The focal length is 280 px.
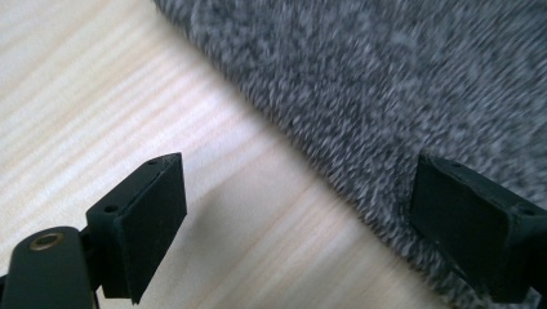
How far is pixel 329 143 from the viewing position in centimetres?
9.5

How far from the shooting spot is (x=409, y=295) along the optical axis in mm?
96

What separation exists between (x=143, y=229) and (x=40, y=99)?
103mm

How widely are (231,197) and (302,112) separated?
0.140ft

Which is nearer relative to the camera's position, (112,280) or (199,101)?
(112,280)

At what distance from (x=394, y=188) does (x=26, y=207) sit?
13.9 centimetres

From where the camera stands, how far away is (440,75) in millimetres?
101

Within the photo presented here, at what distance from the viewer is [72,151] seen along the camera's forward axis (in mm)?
117

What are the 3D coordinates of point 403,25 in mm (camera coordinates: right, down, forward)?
(52, -51, 110)

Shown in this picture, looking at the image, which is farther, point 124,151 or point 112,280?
point 124,151

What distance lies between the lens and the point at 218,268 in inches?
3.98

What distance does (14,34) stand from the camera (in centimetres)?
13.8

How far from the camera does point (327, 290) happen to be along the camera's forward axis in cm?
9.8

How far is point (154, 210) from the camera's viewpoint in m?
0.073

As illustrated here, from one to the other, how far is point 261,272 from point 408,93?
0.272ft

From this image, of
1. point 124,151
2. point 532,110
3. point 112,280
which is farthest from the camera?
point 124,151

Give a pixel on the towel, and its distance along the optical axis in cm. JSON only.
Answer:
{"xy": [387, 90], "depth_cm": 10.0}

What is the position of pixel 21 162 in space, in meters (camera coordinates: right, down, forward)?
(-0.105, 0.004, 0.116)
